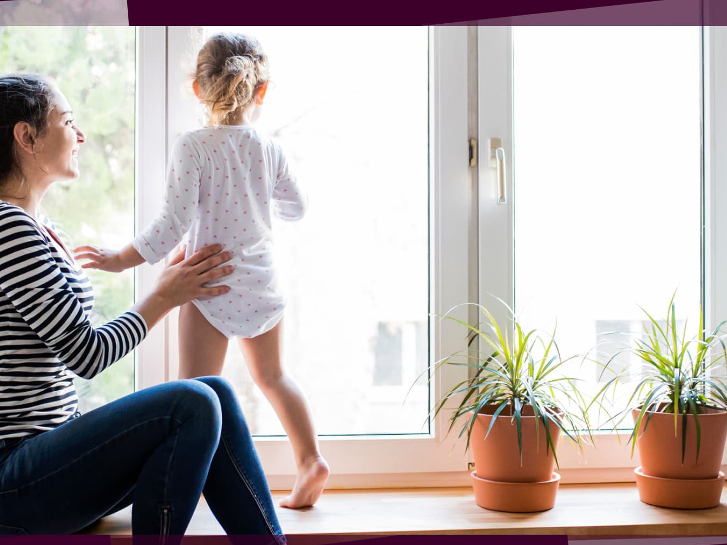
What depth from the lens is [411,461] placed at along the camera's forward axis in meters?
2.03

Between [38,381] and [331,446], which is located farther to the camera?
[331,446]

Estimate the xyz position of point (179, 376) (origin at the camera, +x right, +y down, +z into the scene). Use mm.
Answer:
(-423, 240, 1838)

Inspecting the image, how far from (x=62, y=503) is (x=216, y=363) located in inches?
19.6

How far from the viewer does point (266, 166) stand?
72.8 inches

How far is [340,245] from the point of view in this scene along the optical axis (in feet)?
6.75

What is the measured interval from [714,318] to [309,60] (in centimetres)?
123

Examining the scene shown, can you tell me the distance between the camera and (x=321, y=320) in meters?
2.05

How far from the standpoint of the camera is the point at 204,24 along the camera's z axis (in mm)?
1891

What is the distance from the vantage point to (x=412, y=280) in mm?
2070

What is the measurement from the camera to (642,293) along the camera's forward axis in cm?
214

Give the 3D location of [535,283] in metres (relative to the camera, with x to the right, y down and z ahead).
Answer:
(0.45, 0.03, 2.10)

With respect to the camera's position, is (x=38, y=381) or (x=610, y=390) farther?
(x=610, y=390)

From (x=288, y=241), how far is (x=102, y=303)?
493mm

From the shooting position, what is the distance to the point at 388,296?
6.78ft

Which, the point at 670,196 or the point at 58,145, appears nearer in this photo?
the point at 58,145

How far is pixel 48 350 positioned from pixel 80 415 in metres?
0.14

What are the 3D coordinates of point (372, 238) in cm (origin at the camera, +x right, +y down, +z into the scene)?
(2, -9, 207)

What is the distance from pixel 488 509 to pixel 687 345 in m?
0.60

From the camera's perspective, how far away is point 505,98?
6.72 feet

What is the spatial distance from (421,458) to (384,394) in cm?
18
